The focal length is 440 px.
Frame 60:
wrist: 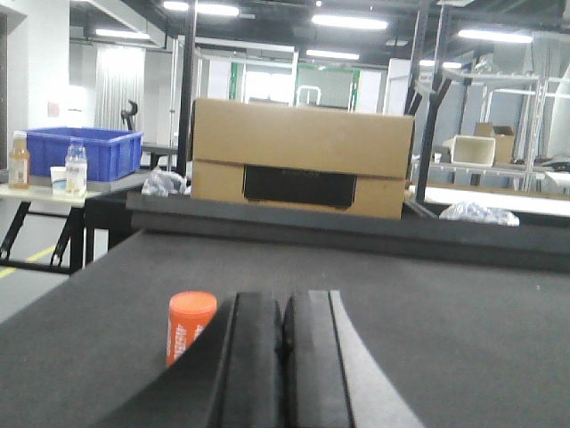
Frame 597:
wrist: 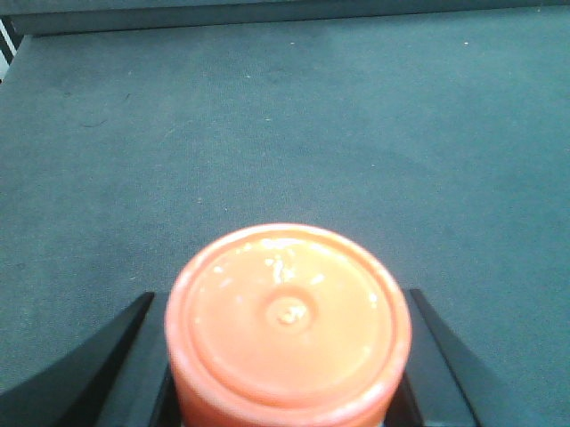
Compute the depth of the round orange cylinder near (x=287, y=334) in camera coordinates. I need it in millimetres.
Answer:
85
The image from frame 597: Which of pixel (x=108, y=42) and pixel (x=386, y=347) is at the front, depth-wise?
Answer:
pixel (x=386, y=347)
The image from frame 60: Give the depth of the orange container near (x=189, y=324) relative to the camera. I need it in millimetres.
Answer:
414
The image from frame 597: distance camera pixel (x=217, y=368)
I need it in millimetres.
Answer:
79
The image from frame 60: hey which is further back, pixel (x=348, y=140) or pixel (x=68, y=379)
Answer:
pixel (x=348, y=140)
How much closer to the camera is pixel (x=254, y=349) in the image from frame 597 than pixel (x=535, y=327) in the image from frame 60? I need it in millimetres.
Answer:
564
